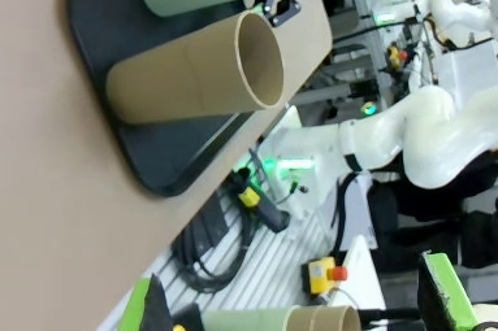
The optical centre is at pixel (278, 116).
Report x, y, z in meters for the tan cup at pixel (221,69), relative to the camera, with axes x right, y down, z forward.
=> (-0.043, -0.038, 0.357)
